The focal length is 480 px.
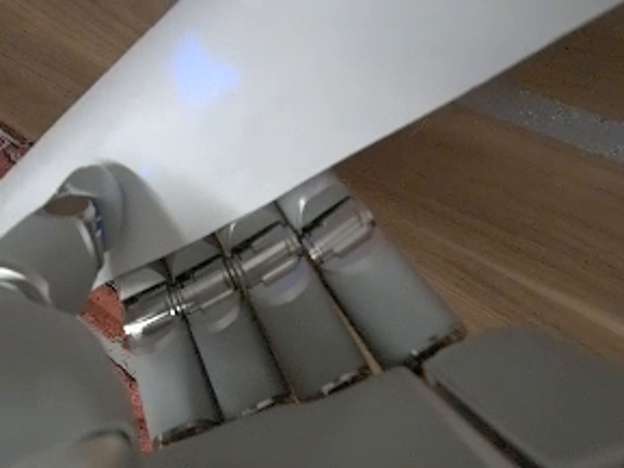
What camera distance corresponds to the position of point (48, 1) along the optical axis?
1.708ft

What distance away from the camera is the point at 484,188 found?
371 millimetres

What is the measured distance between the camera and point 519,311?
39.6 centimetres

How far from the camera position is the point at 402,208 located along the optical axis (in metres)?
0.409

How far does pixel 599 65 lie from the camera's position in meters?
0.315

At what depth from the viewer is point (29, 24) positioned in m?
0.559

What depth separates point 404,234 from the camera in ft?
1.370

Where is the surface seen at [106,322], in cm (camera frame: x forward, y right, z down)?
(47.0, -21.5, 8.4)

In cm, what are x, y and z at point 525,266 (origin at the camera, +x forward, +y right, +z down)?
(37.9, 14.2, 2.3)

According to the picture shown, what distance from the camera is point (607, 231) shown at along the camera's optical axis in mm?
346

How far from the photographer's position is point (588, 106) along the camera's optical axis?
0.325 metres

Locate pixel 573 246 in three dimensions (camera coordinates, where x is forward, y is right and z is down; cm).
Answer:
(35.9, 16.1, 1.0)
